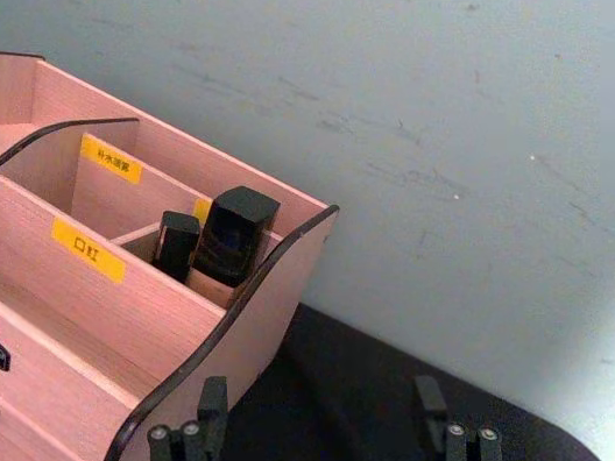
In this image, is point (41, 409) over 40 cm away from the camera? Return JSON.
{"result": false}
Which is the far one, point (442, 281) or point (332, 221)? Return JSON.
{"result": "point (442, 281)"}
Is it point (329, 296) or point (488, 148) that's farther from the camera? Return JSON.
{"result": "point (329, 296)"}
What depth would a depth sensor at the camera report for point (426, 163)? In cm, please. A rough figure will do. Return JSON.
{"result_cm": 38}
what is distance of point (553, 446) to the camera
In cm, please. A rough figure will do. Return JSON.
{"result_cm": 39}
